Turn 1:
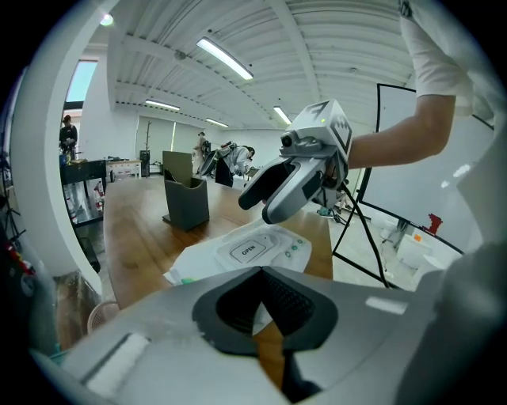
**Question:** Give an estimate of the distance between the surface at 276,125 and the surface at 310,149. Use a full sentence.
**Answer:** The straight-line distance between the surface at 276,125 and the surface at 310,149 is 487.9 cm.

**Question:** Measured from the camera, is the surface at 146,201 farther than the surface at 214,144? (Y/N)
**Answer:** N

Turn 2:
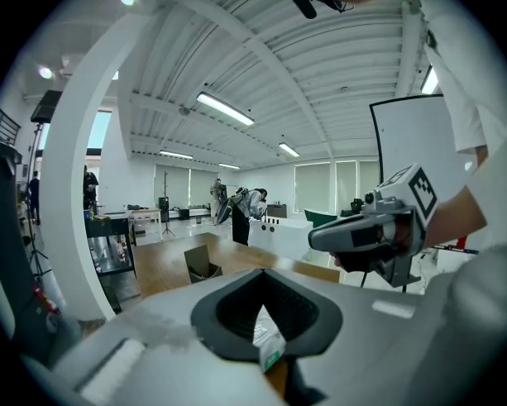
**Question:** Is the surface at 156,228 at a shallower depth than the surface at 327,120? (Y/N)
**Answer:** N

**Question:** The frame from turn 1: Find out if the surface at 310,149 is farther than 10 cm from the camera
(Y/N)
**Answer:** Y

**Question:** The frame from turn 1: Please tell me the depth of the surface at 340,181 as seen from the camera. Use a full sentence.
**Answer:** Measured from the camera, the surface at 340,181 is 13.6 cm away.

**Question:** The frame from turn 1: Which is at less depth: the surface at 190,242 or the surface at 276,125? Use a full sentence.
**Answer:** Of the surface at 190,242 and the surface at 276,125, nearest the camera position is the surface at 190,242.

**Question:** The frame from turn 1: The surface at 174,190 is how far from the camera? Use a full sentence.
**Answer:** Looking through the camera, the surface at 174,190 is about 20.7 cm away.

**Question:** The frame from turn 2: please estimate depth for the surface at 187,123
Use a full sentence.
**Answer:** Relative to the camera, the surface at 187,123 sits at a depth of 267.6 cm.

